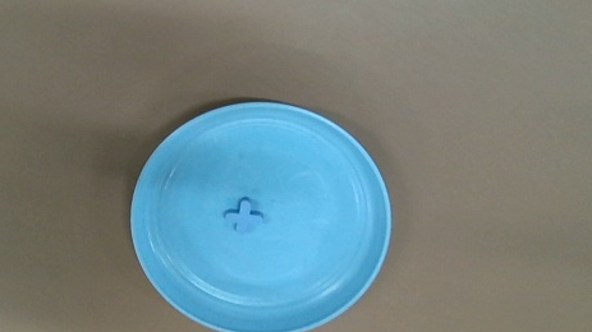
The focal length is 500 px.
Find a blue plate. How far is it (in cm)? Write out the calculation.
Pixel: (260, 206)
Edges: (131, 219), (390, 219)
Apparent size = 390 − 131 = 259 px
Physical size ≈ 19.4 cm
Depth = focal length × physical size ÷ apparent size = 500 × 19.4 ÷ 259 = 37.5 cm
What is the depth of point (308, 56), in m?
0.351
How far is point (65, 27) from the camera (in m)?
0.353
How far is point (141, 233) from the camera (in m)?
0.383
